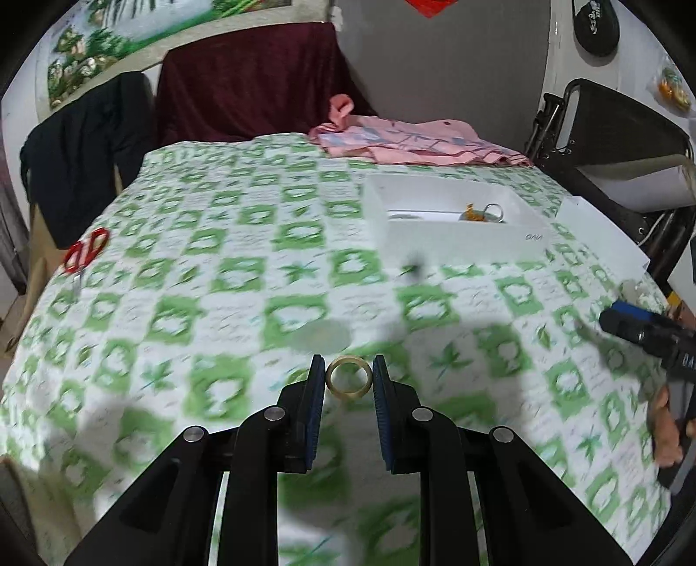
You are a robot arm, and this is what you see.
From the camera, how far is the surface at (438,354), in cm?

About 16.1 cm.

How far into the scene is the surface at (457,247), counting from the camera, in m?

0.211 m from the camera.

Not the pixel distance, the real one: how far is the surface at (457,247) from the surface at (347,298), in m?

0.104 m

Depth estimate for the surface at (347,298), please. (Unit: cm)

Somewhere near 19.1 cm.

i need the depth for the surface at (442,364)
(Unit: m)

Approximately 0.156 m.

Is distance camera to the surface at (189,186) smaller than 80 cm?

Yes

